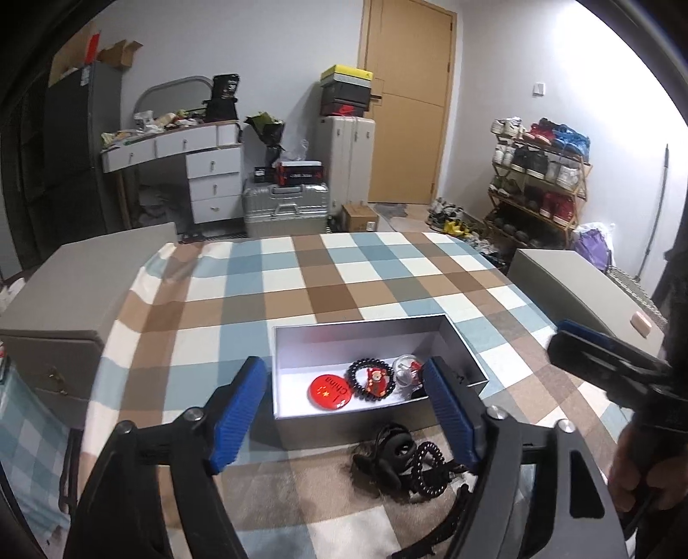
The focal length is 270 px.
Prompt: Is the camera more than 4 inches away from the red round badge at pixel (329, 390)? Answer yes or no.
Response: Yes.

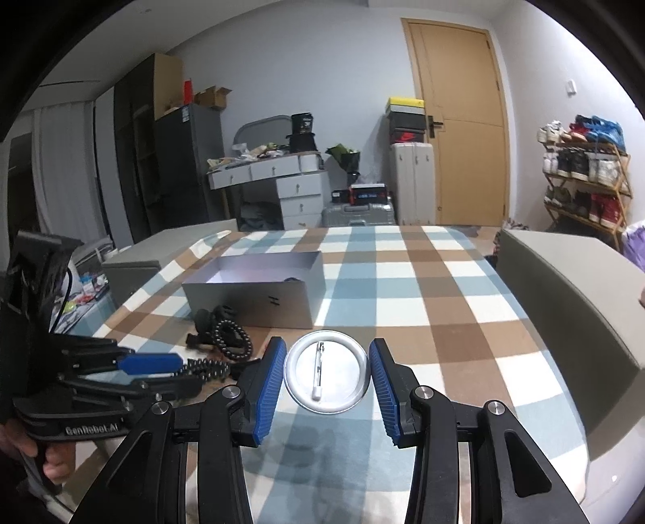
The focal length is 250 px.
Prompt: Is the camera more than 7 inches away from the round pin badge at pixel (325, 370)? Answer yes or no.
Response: No.

